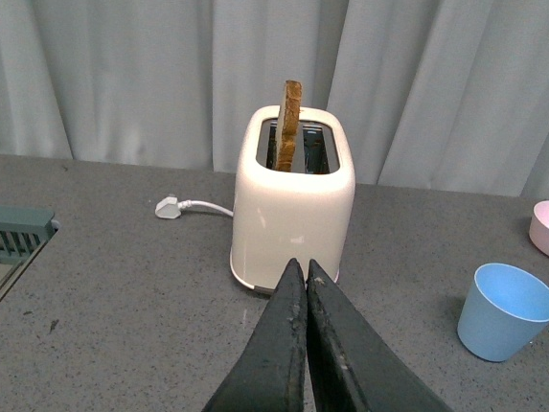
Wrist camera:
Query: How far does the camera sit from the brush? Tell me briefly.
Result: I don't see any brush in this image.
Query: Give me the range from the camera to the toaster. Tell me briefly.
Result: It's roughly 380 mm from the lens.
Query: Depth estimate for the surface at (x=60, y=213), please. Tell me briefly.
Result: Close to 572 mm.
Query: the depth at the white plug? Tell me briefly.
Result: Somewhere near 570 mm.
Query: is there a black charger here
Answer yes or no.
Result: no
